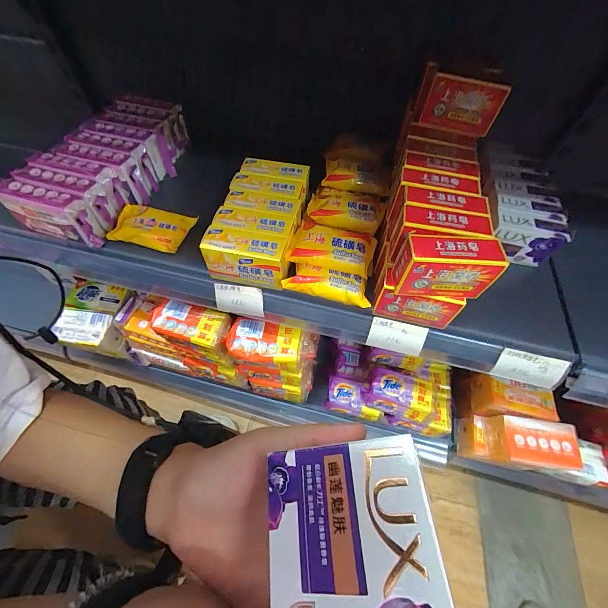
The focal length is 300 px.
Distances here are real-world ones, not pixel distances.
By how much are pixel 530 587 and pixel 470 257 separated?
29.66 inches

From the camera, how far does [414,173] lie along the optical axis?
0.35m

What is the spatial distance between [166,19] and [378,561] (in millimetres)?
612

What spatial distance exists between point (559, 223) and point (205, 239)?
464 millimetres

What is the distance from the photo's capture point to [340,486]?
0.395ft

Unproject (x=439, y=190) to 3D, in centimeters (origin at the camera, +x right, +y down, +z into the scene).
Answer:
(15.3, -12.8, 33.7)

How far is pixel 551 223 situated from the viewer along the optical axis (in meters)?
0.40

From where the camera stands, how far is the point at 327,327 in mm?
408

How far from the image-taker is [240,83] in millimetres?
440

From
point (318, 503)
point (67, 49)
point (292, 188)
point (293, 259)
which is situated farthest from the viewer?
point (67, 49)

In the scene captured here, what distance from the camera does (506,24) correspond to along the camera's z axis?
0.28 metres

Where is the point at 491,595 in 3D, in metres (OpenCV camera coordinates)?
(0.372, 0.580, 0.593)

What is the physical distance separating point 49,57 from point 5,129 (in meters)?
0.29

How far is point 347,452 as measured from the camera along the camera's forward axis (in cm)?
12.6

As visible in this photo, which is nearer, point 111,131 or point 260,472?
point 260,472

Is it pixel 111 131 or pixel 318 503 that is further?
pixel 111 131

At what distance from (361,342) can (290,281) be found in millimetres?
129

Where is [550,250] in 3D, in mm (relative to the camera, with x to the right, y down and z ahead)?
(334, -72, 403)

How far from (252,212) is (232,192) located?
1.99 inches

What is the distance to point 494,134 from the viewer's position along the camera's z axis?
483 millimetres

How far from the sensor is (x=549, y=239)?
38.8cm

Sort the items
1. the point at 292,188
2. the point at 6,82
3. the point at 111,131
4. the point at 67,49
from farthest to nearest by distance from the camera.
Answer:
the point at 6,82 > the point at 67,49 > the point at 111,131 > the point at 292,188

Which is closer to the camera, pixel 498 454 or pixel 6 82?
pixel 498 454
